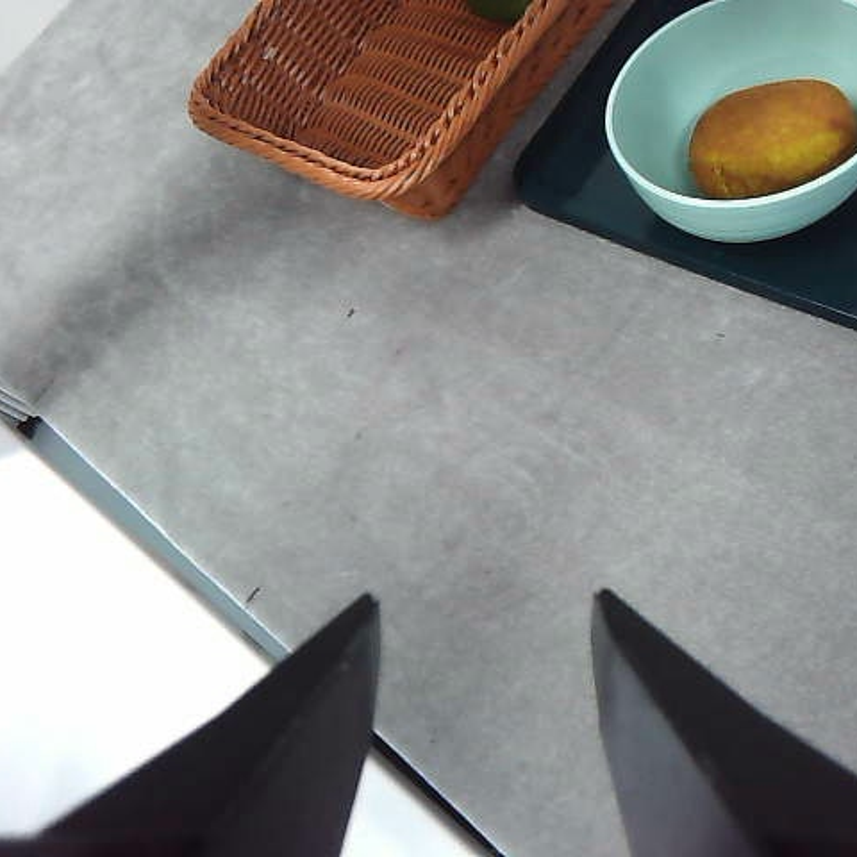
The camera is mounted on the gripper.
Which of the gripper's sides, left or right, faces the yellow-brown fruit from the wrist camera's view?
right
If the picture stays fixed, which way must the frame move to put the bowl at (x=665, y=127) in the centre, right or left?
right
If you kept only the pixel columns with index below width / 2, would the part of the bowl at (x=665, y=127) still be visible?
no
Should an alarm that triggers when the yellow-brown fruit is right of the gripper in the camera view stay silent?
no
